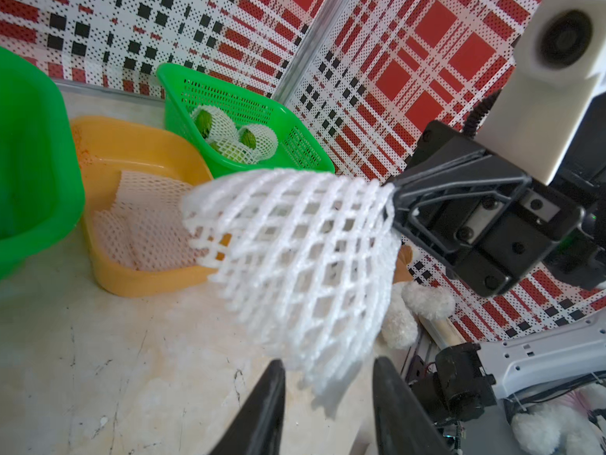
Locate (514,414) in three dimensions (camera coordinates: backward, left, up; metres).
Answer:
(-0.591, -0.514, -0.424)

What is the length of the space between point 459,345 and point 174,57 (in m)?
0.776

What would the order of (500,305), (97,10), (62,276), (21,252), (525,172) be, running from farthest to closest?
(500,305) > (97,10) > (62,276) > (21,252) > (525,172)

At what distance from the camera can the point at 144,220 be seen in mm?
356

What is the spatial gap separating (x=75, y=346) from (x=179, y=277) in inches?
4.01

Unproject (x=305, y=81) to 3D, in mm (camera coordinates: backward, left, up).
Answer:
(-805, -11, 420)

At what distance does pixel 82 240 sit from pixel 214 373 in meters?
0.213

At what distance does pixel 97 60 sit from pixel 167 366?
54.3cm

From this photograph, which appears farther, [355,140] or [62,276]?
[355,140]

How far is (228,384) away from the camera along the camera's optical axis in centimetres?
32.4

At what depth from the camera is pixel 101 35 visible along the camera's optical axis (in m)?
0.498

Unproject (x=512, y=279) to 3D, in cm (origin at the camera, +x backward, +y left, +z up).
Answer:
(-14.0, -12.1, -2.8)

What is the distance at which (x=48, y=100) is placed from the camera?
1.003ft

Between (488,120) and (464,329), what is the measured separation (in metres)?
0.719

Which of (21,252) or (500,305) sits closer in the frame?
(21,252)

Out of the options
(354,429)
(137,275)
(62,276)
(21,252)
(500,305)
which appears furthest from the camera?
(500,305)

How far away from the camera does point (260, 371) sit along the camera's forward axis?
352 mm

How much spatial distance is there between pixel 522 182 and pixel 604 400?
2.875ft

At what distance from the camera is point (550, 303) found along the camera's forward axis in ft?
1.863

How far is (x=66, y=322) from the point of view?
0.280 metres

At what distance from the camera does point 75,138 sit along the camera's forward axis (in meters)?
0.356

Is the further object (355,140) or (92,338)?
(355,140)

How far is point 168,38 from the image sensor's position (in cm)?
56.2
